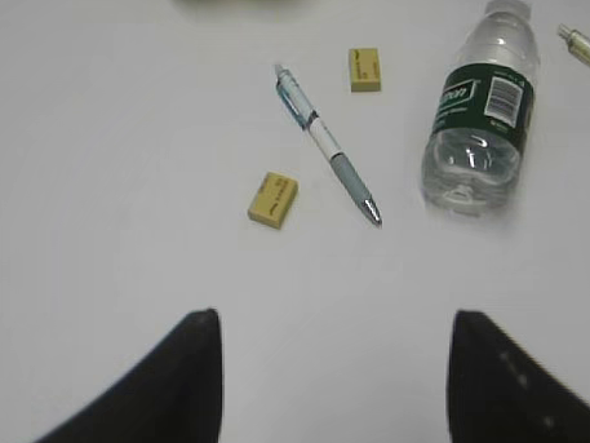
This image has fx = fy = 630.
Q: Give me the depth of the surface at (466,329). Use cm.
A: 10.8 cm
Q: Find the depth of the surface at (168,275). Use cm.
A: 39.2 cm
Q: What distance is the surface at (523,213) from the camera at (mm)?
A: 403 mm
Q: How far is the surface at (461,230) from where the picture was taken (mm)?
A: 399 mm
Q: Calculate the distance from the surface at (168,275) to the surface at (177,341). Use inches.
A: 11.5 in
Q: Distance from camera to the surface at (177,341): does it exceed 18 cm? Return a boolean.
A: false
